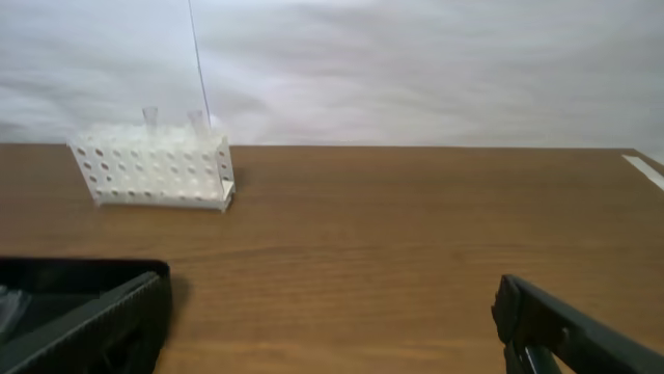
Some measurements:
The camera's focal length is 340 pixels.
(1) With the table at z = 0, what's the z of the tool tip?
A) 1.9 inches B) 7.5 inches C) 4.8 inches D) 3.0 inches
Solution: B) 7.5 inches
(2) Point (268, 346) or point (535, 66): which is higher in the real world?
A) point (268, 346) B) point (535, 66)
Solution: B) point (535, 66)
